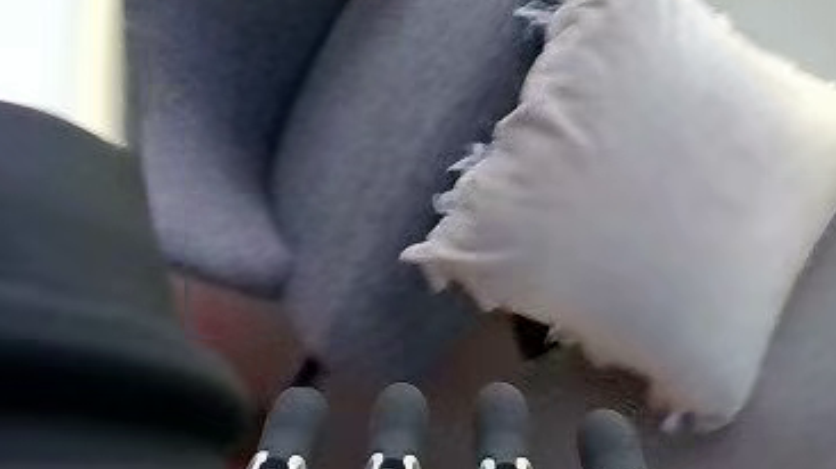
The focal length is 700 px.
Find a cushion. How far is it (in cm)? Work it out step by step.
Position in the image: (645, 210)
Opposite edges: (563, 340), (724, 18)
Span in the image = √((724 − 563)² + (340 − 18)²) = 360 px
Physical span ≈ 36.2 cm
Depth = focal length × physical span ÷ span in the image = 700 × 36.2 ÷ 360 = 70.4 cm
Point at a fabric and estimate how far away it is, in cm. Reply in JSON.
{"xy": [418, 73], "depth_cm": 83.0}
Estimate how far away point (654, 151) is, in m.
0.68
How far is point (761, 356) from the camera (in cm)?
77.4
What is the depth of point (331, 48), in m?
1.15
